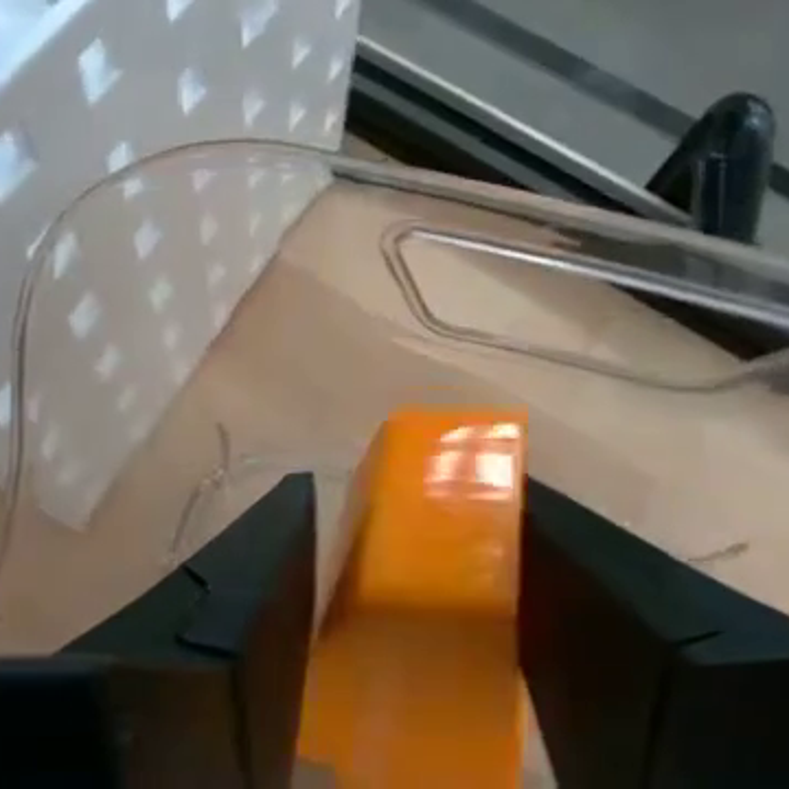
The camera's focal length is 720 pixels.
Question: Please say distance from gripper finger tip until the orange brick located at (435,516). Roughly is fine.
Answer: approx. 20 mm

